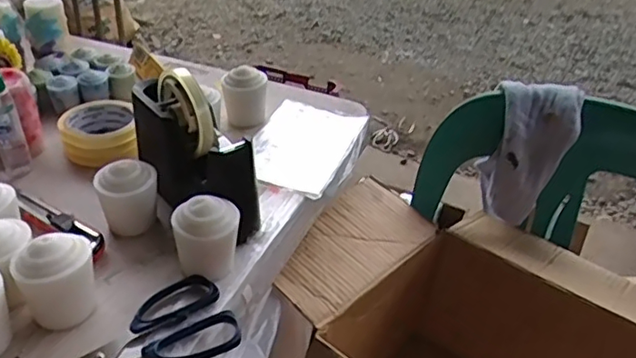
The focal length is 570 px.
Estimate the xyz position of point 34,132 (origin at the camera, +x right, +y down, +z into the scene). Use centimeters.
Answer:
(-32.5, -5.4, 64.9)

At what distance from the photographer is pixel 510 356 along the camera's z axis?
75.4cm

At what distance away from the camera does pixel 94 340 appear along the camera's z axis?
44.8 cm

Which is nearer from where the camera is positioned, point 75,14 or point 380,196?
point 380,196

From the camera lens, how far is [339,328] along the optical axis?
696mm

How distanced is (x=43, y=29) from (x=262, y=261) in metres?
0.488

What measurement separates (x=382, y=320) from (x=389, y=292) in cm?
4.1

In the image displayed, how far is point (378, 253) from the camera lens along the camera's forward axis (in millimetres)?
716

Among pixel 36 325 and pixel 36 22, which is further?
pixel 36 22

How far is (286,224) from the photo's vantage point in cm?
58.9

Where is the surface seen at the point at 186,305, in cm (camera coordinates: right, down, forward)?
(-11.1, 10.7, 47.8)

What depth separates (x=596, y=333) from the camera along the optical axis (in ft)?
2.224

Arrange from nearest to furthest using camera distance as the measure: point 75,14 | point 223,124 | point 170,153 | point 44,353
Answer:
point 44,353
point 170,153
point 223,124
point 75,14

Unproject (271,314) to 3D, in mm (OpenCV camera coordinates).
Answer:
(-51, 147, 615)

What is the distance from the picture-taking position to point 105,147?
65.5cm

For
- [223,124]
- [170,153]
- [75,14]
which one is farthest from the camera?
[75,14]

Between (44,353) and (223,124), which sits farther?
(223,124)

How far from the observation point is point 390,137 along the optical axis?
2.301 metres

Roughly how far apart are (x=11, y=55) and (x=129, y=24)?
7.151 feet

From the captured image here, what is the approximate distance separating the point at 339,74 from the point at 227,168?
7.271ft

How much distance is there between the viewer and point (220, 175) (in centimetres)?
50.5

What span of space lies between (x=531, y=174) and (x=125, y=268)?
21.05 inches

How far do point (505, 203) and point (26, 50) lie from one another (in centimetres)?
69.5
